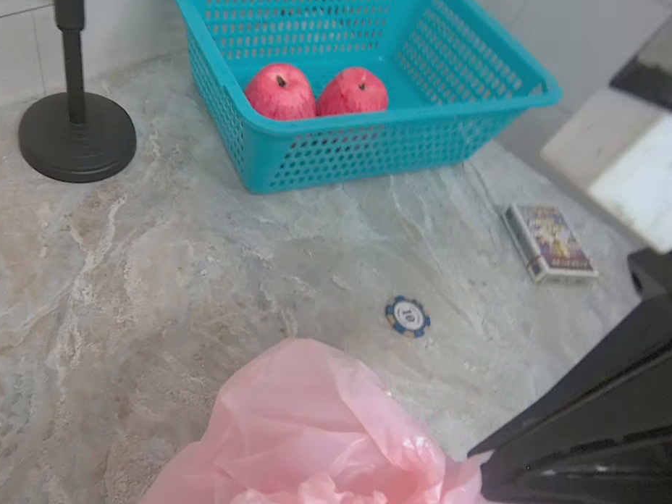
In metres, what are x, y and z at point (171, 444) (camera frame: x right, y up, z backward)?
(-0.111, -0.123, -0.309)

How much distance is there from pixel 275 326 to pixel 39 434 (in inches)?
7.52

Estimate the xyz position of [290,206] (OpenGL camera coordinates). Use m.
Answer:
(-0.048, 0.040, -0.479)

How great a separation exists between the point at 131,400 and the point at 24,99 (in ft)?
1.146

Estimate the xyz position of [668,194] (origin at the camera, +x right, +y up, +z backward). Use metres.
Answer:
(0.080, 0.013, -0.147)

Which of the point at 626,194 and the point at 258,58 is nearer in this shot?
the point at 626,194

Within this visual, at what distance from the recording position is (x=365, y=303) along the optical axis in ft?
1.448

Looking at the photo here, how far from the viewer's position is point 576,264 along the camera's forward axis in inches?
21.31

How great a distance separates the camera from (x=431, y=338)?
446mm

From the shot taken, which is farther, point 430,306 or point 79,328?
point 430,306

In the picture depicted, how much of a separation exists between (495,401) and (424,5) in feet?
1.488

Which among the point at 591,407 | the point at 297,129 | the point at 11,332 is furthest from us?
the point at 297,129

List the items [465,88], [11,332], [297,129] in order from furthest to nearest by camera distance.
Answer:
1. [465,88]
2. [297,129]
3. [11,332]

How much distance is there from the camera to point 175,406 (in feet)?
1.064

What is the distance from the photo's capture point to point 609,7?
59.0 cm

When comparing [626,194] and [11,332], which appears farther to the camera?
[11,332]

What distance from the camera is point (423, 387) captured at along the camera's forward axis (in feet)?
1.356

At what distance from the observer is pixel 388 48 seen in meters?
0.696

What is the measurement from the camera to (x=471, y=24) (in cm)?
60.8

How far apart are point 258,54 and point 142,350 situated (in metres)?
0.398

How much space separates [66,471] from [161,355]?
0.325ft

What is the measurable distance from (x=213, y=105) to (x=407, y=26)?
307 mm

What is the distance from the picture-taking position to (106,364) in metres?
0.321
